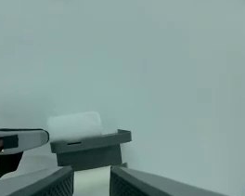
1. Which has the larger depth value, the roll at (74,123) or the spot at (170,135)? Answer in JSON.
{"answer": "spot at (170,135)"}
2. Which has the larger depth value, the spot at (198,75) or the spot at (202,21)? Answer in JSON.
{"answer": "spot at (202,21)"}
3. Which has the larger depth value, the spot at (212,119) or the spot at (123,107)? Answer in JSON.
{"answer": "spot at (212,119)"}
